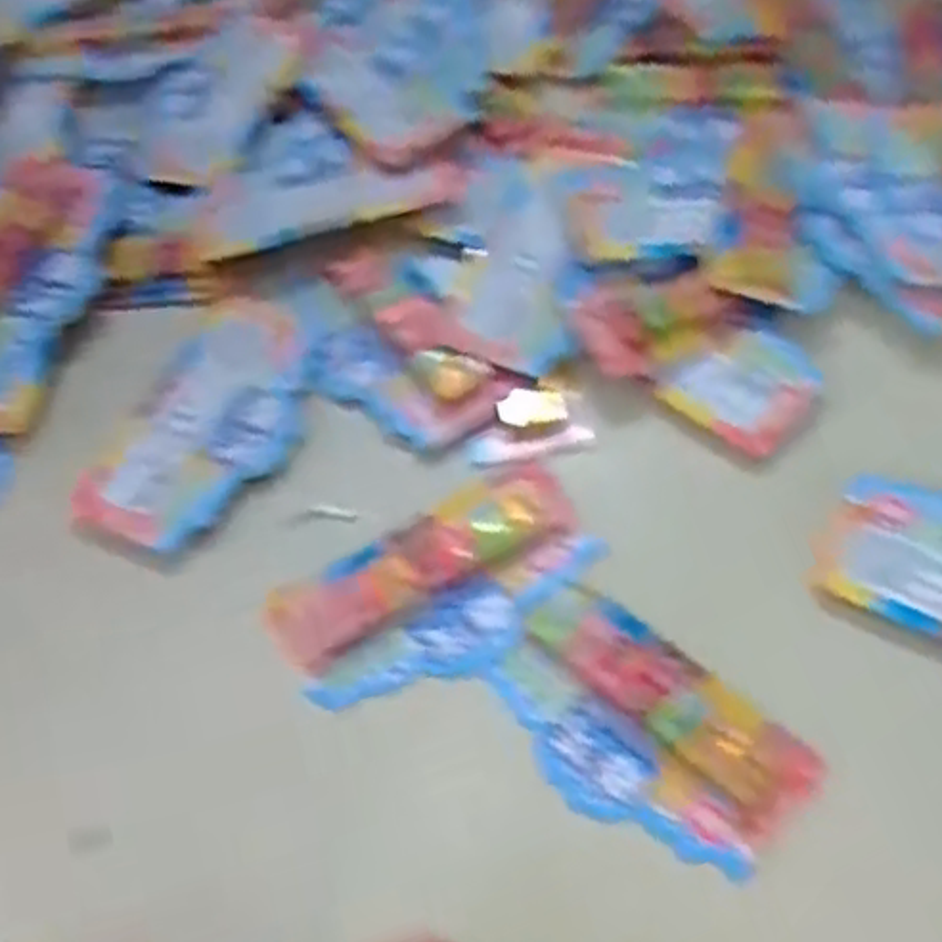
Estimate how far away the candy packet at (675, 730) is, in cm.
44.1
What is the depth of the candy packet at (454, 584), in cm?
48.6
